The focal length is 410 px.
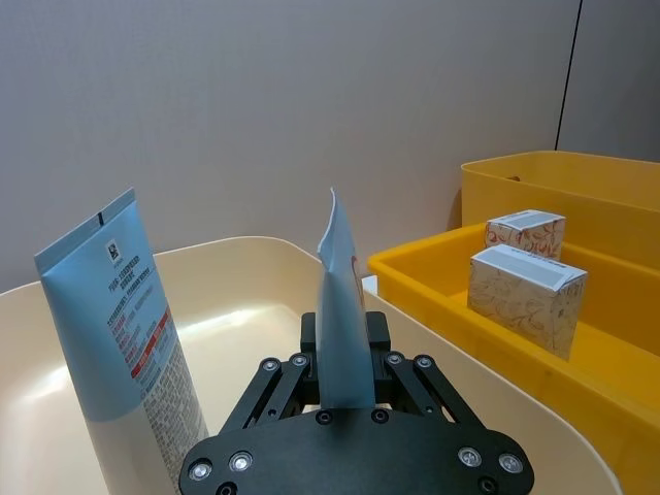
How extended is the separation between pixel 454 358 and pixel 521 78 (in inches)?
16.91

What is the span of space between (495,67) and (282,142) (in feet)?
0.936

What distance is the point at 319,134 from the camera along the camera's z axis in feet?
1.303

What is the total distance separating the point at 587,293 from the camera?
36.2 cm

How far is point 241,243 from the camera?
0.387 metres

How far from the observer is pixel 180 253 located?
36.3 centimetres

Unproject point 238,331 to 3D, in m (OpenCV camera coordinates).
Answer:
(-0.085, 0.077, 0.381)

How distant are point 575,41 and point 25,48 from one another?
0.608 meters

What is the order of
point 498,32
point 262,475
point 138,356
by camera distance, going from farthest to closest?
point 498,32 → point 138,356 → point 262,475

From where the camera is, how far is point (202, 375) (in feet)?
1.076

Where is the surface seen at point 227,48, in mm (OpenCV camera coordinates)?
(-84, -165, 332)

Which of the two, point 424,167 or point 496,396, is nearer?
point 496,396

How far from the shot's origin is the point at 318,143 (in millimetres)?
400

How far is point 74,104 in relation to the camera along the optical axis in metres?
0.294

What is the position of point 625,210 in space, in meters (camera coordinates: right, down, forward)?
(0.241, -0.031, 0.326)

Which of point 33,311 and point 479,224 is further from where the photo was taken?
point 479,224

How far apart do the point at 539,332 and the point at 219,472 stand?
214mm

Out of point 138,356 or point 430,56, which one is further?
point 430,56

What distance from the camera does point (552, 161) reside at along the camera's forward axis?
56.2cm

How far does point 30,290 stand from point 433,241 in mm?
343

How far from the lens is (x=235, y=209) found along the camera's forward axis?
38.2 centimetres

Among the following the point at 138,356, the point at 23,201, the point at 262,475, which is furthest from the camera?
the point at 23,201

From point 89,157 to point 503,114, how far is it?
465 millimetres
